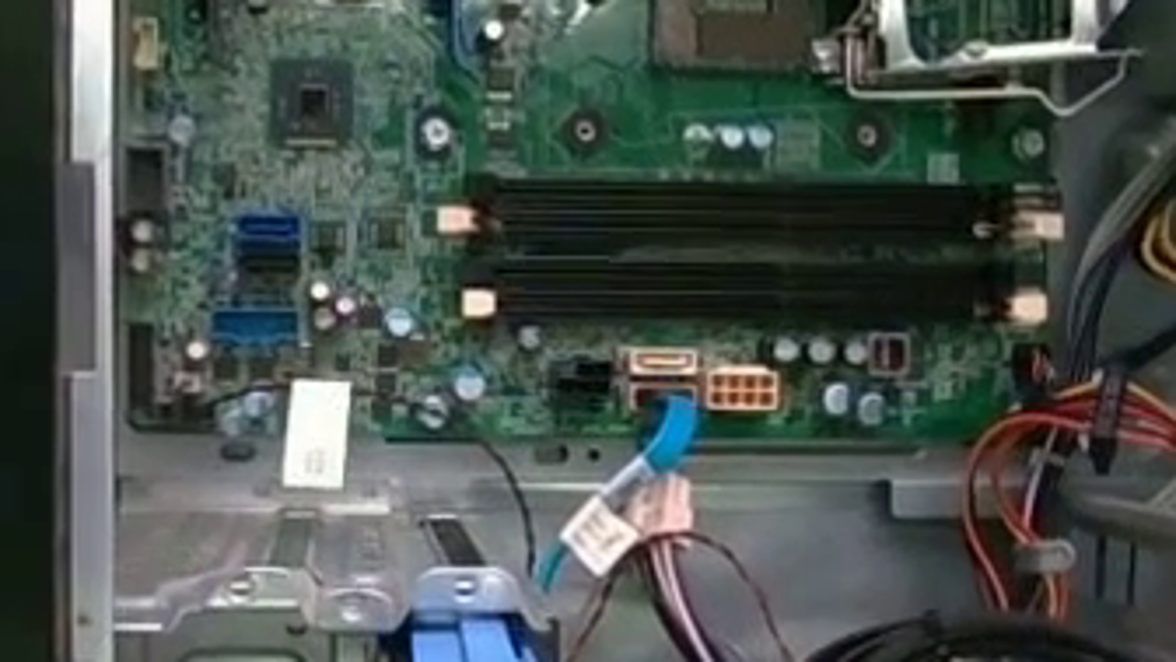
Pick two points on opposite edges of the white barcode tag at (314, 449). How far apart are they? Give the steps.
Physical span ≈ 2.4 cm
Opposite edges: (312, 489), (320, 381)
Span in the image = √((320 − 312)² + (489 − 381)²) = 108 px
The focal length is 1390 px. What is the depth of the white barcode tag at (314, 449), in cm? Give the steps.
Distance from the camera = focal length × physical span ÷ span in the image = 1390 × 2.4 ÷ 108 = 30.9 cm
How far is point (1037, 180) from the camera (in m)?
0.366
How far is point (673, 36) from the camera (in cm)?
36.0
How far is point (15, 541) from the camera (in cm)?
20.6
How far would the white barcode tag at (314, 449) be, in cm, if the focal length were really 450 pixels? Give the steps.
Distance from the camera = focal length × physical span ÷ span in the image = 450 × 2.4 ÷ 108 = 10.0 cm
